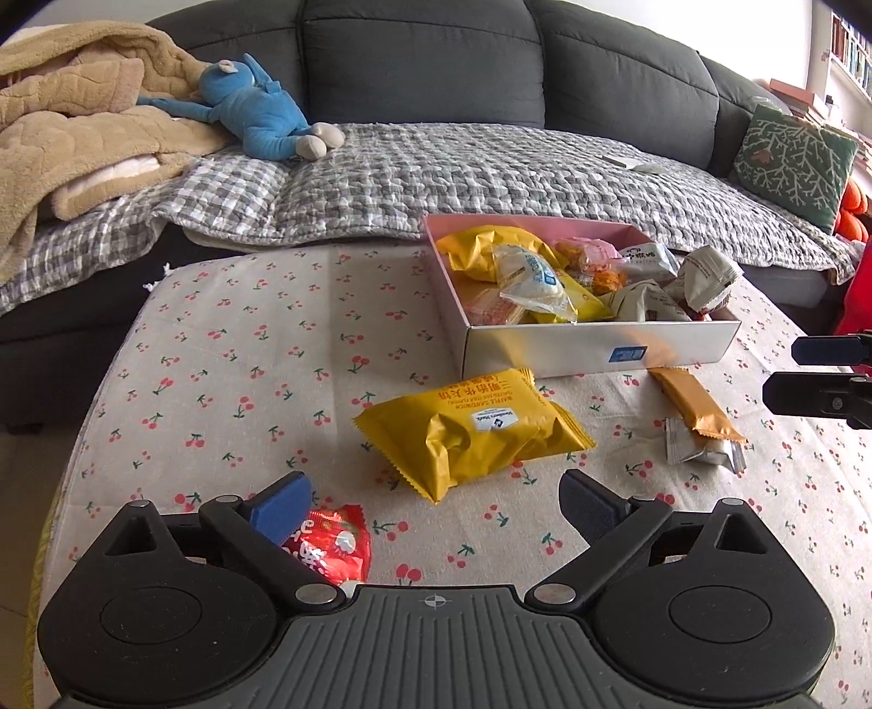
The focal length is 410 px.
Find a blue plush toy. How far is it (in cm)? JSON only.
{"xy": [252, 107], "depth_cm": 53.5}
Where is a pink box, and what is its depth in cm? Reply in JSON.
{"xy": [558, 348], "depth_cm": 26.1}
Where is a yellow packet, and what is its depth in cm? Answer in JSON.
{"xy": [446, 437], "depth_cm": 19.7}
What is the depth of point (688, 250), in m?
0.464
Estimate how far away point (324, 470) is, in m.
0.219
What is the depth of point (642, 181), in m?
0.492
